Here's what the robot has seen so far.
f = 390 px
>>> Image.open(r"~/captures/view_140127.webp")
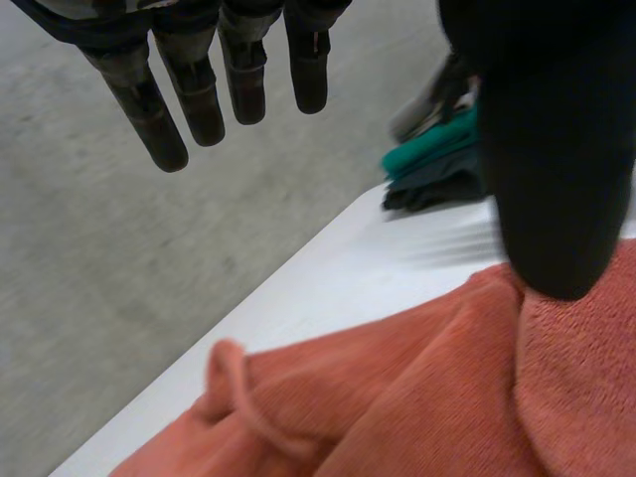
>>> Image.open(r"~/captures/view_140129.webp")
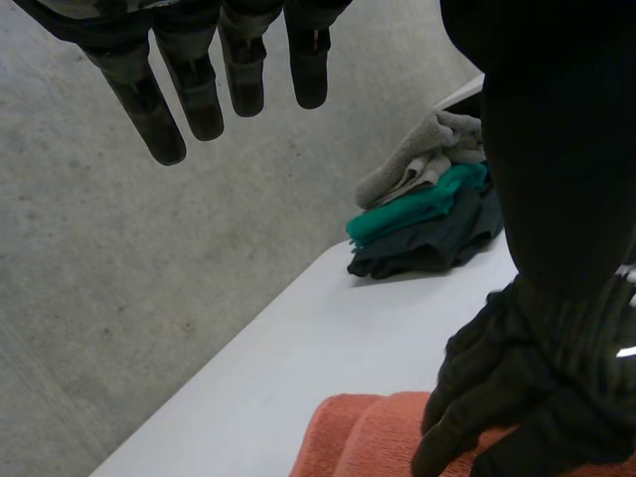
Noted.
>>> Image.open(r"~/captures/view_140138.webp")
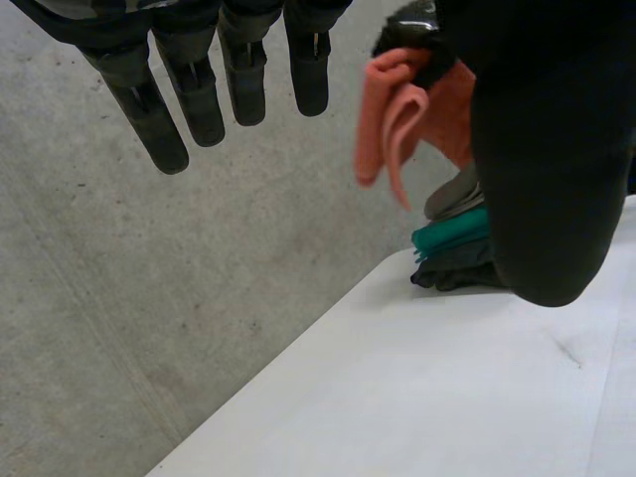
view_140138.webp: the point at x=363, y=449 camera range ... 39.5 centimetres.
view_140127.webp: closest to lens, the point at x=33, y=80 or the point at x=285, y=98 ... The point at x=33, y=80.
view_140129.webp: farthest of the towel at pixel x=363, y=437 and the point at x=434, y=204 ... The point at x=434, y=204.
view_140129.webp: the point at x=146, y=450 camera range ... 52.2 centimetres.
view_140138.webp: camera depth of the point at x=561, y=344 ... 39.8 centimetres.
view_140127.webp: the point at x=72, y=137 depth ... 59.6 centimetres.
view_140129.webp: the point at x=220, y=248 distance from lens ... 78.4 centimetres.
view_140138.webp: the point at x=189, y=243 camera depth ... 68.8 centimetres.
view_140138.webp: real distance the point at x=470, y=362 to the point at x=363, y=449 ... 15.5 centimetres.
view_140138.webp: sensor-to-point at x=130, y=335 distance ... 60.0 centimetres.
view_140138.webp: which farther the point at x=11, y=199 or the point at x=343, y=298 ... The point at x=343, y=298.
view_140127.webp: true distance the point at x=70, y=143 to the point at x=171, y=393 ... 40.5 centimetres.
